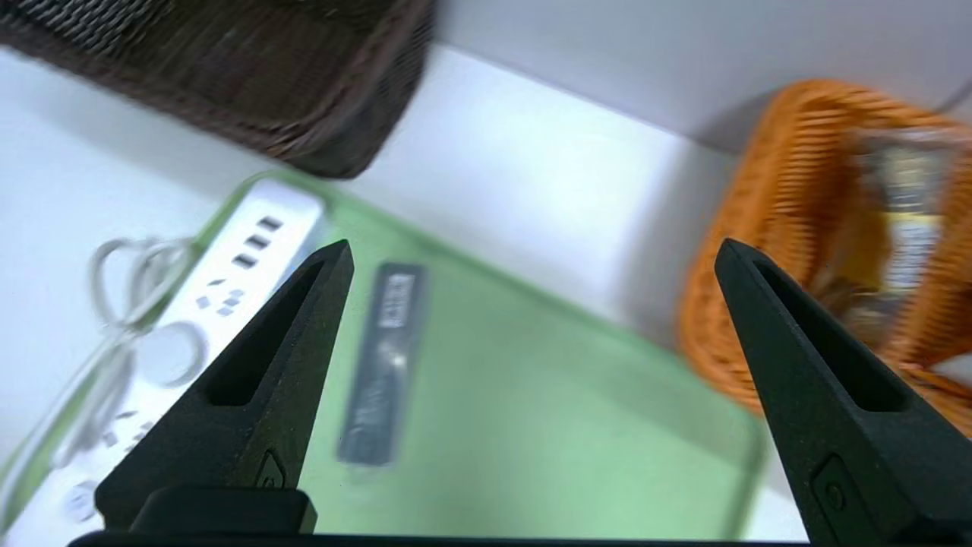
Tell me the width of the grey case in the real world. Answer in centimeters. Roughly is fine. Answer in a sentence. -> A grasp on the grey case requires a jaw opening of about 3 cm.
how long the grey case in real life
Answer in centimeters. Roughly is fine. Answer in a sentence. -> The estimate for the length of the grey case is 13 cm.
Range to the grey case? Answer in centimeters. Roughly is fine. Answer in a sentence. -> The grey case is at a depth of 30 cm.
